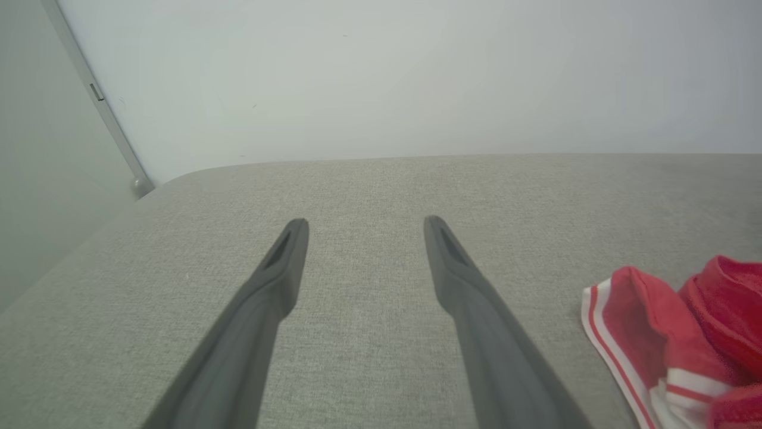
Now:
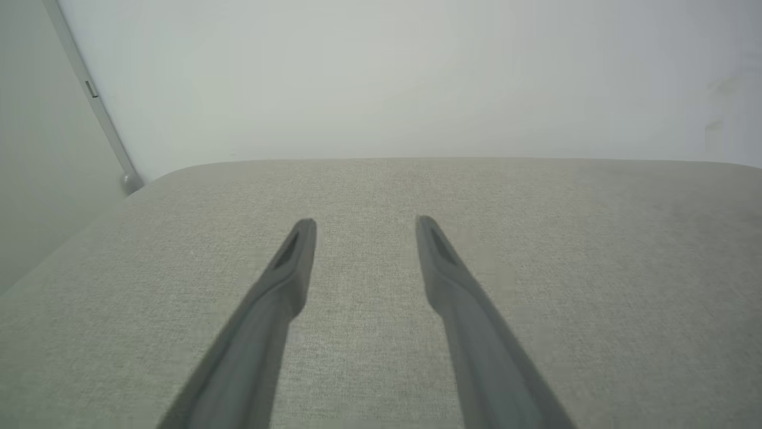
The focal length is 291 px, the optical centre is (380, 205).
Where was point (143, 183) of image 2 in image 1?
[153, 187]
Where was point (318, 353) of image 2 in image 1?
[328, 414]
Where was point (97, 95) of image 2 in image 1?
[103, 98]
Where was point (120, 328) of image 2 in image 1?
[103, 370]
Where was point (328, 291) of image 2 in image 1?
[340, 329]
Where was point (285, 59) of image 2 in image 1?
[293, 52]
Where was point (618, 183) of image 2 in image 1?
[677, 184]
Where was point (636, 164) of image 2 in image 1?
[692, 160]
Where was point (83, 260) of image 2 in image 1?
[74, 282]
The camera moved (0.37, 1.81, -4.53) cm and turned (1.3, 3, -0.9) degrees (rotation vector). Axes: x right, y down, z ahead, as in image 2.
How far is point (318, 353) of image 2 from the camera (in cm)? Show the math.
Match in image 1: (328, 414)
Lens distortion: small
With the camera's turn undone = (328, 414) rotated by (-1.3, -3, 0.9) degrees = (308, 426)
Shift in y = 426 - 353 = 73 px
Pixels from centre = 426 - 205 = 221 px
Depth = (focal length · move down - pixels from centre · move ahead) / shift = (291 · 1.81 - 221 · (-4.53)) / 73 = (526.71 - (-1001.13)) / 73 = 1527.84 / 73 = 20.9 cm
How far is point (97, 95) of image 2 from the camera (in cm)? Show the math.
Match in image 1: (103, 98)
Lens distortion: too large to triangulate
Depth ≈ 64.5 cm
